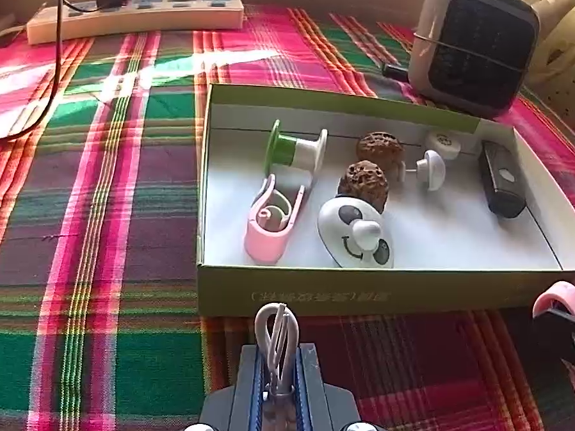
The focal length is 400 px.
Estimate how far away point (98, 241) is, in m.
0.186
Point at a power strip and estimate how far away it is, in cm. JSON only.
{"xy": [155, 13], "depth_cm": 35.9}
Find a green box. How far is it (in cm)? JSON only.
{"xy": [469, 255], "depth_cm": 21.5}
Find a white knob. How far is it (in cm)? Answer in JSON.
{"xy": [365, 232], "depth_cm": 17.8}
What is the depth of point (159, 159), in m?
0.231
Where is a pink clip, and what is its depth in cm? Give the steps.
Position in the image: (269, 223)
Edges: (250, 211), (292, 228)
Size in the image = sqrt((292 - 250)^2 + (228 - 211)^2) = 45 px
Physical size: about 2.2 cm
Distance from the camera = focal length * physical size / size in the image = 400 * 2.2 / 45 = 19.6 cm
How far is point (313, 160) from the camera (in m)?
0.211
